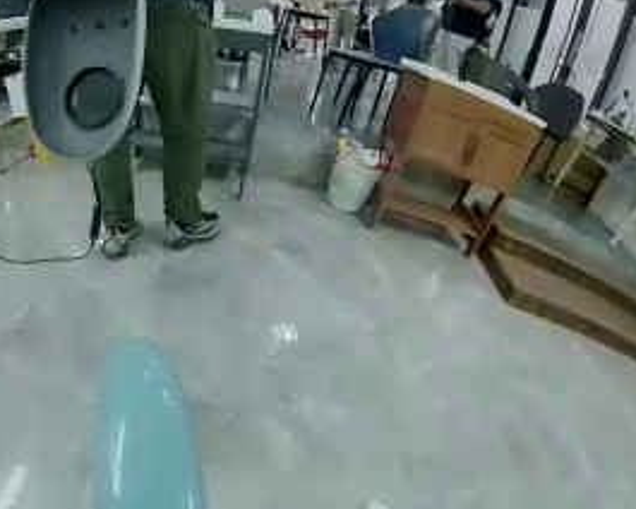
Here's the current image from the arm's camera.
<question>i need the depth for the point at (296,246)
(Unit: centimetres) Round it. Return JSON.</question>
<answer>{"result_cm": 159}</answer>
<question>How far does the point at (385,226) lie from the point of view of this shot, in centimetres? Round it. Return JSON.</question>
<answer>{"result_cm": 203}</answer>
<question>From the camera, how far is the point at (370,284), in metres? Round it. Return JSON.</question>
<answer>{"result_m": 1.53}</answer>
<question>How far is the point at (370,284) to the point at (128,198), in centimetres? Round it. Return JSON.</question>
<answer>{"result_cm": 97}</answer>
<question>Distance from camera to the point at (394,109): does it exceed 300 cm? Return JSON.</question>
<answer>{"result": false}</answer>
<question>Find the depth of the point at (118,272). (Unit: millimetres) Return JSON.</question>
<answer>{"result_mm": 1105}</answer>
